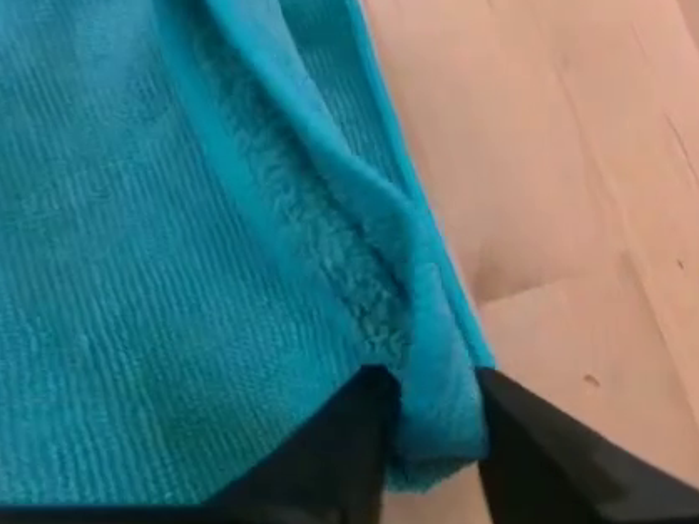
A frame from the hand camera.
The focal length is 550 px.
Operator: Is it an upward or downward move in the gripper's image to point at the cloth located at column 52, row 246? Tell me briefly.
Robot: Go up to aim at the cloth located at column 52, row 246.
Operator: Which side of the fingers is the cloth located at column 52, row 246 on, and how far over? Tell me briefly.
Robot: My estimate is 8.7 centimeters to the left.
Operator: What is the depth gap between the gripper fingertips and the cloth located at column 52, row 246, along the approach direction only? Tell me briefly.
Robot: Around 2.4 centimeters forward.
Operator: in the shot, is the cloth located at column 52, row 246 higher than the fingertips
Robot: Yes.
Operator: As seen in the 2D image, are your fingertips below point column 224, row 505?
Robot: No.
